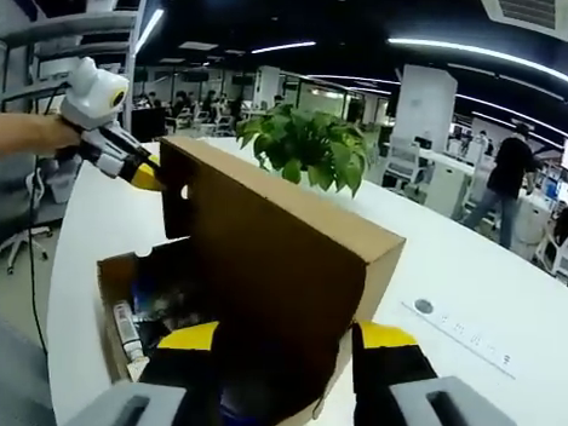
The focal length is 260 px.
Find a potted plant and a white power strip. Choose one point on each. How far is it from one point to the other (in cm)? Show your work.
Potted plant: pixel (315, 148), depth: about 61.2 cm
White power strip: pixel (463, 333), depth: about 34.0 cm
Offset in the image plane: about 45.1 cm
Depth offset = 61.2 - 34.0 = 27.2 cm
Straight-line distance = sqrt(offset in the image plane^2 + depth offset^2) = sqrt(45.1^2 + 27.2^2) = 52.7 cm
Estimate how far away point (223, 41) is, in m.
4.935
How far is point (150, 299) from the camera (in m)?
0.311
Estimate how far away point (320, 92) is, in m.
5.668
